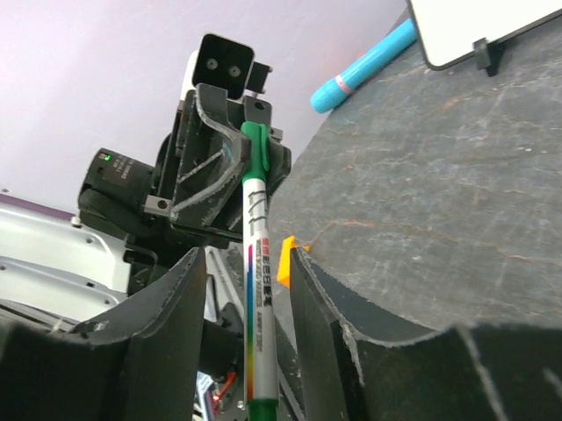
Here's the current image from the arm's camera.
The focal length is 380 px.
For the point at (151,123) and the point at (226,335), which is farther from the camera? Reply in plain English. Comparing the point at (226,335) and the point at (151,123), the more distant object is the point at (151,123).
Determine the distance from the point at (151,123) to the point at (226,335). I need it in centimeters. Reply in plain English. The distance separating the point at (151,123) and the point at (226,335) is roughly 39.1 cm.
Is the point at (72,250) in front of the point at (356,259), as seen from the camera? yes
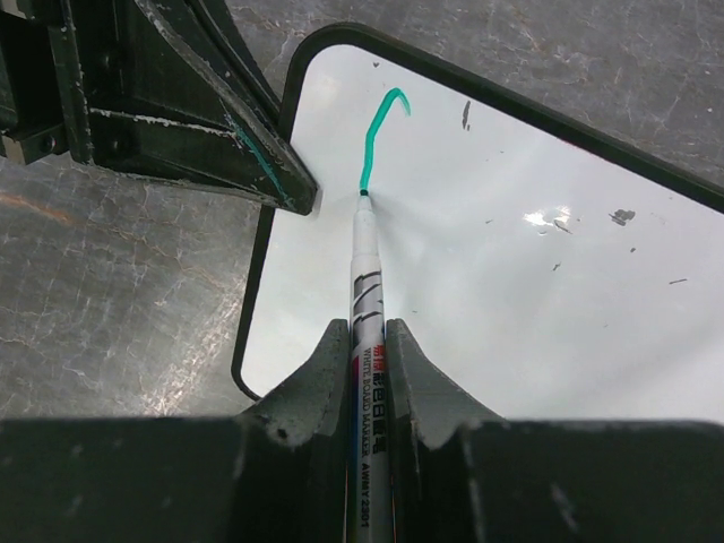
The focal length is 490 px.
For the point at (550,345) and the point at (341,347), which is farther from the camera? Reply in plain English. Comparing the point at (341,347) and the point at (550,345), the more distant object is the point at (550,345).
Determine the distance from the point at (636,101) to the point at (424,313). I need it in centimeters. Reply in plain English. The distance separating the point at (636,101) and the point at (424,313) is roughly 23.4 cm.
Is the point at (365,377) in front of the point at (636,101), as seen from the camera? yes
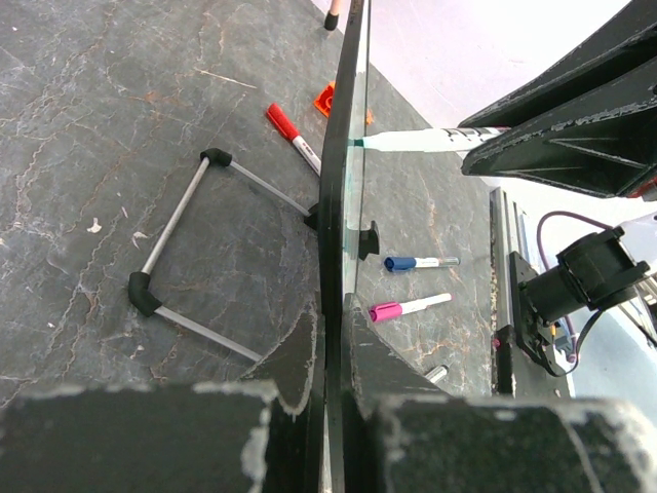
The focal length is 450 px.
For the point at (244,237) and the point at (460,219), which is farther from the camera? Reply in plain English. Comparing the point at (460,219) and the point at (244,237), the more distant object is the point at (460,219).
Determine the distance from the point at (183,315) to the point at (531,353). I need it in centimeters. Reply in plain English. The distance separating the point at (183,315) and the point at (531,353) is roughly 41.6 cm.
Is the point at (613,264) in front of the point at (183,315), as seen from the camera? no
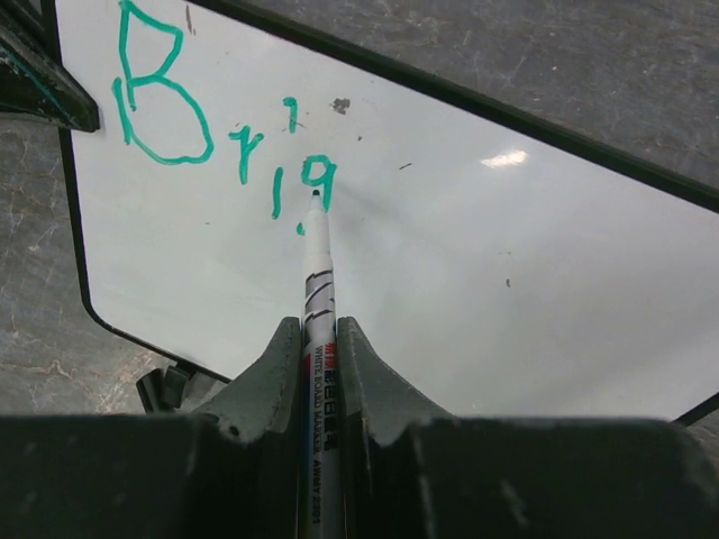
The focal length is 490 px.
For the point at (110,261) and the point at (252,225), which is farther from the camera? Reply in plain English. Comparing the point at (252,225) and the point at (110,261), the more distant object is the point at (110,261).
Determine the distance from the point at (110,261) to the point at (566,373). I need it in centimeters. Reply in plain English. The distance separating the point at (110,261) and the point at (566,373) is roughly 22.8 cm.
Is the point at (497,87) in front of the point at (399,239), as seen from the camera? no
